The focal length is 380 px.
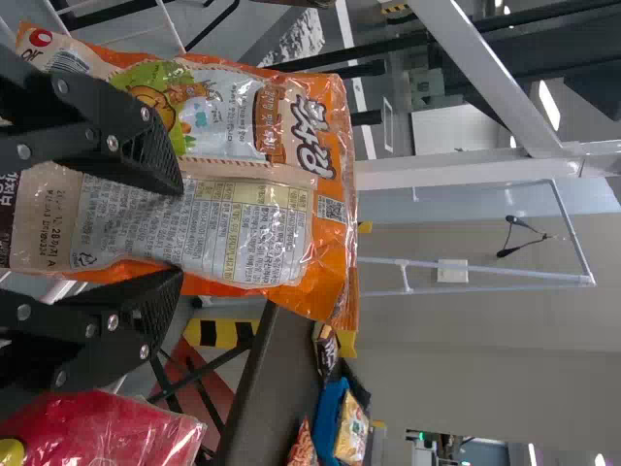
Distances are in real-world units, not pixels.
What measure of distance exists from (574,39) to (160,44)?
1.643 meters

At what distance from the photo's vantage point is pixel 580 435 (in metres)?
1.441

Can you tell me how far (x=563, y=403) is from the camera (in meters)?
1.365

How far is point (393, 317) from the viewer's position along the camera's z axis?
1446 mm

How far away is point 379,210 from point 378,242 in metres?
0.209

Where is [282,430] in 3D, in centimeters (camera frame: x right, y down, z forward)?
(-8.1, 50.4, 95.8)

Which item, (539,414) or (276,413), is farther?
(539,414)

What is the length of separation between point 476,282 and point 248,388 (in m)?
0.932

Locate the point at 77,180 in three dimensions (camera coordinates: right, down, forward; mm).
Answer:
(-118, -25, 188)

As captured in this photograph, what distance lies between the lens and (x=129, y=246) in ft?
0.606

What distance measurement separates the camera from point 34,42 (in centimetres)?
20.2

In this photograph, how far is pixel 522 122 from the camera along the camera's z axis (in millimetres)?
207

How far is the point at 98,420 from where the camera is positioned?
0.132 metres

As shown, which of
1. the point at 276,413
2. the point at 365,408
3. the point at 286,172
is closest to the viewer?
the point at 286,172

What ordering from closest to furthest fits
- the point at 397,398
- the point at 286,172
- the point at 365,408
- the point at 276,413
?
the point at 286,172, the point at 276,413, the point at 365,408, the point at 397,398

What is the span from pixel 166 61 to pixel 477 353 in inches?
55.18

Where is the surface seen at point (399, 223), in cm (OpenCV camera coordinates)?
(41.5, -3.5, 188.4)

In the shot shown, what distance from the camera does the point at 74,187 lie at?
187mm

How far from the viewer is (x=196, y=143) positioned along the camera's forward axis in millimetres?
195

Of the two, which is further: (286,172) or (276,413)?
(276,413)

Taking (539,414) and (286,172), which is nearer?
(286,172)

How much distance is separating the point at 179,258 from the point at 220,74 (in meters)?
0.109

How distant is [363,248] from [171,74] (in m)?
1.656
